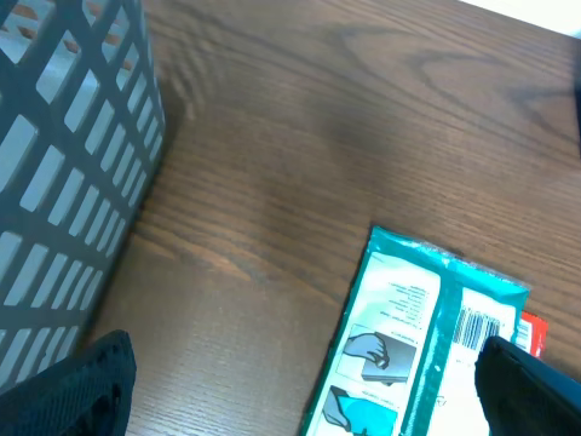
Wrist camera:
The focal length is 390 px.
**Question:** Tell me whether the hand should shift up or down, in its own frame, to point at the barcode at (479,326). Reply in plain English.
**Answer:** Move the gripper down.

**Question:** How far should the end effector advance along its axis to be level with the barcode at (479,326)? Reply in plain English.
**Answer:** About 6.6 inches, forward only.

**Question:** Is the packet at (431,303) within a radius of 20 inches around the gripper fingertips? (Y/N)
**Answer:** Y

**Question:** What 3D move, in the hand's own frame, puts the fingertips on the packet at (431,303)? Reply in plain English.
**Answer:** Go 3.7 inches right, 4.8 inches down and 6.9 inches forward.

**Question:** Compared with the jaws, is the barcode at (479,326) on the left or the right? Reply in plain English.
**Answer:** I'm going with right.

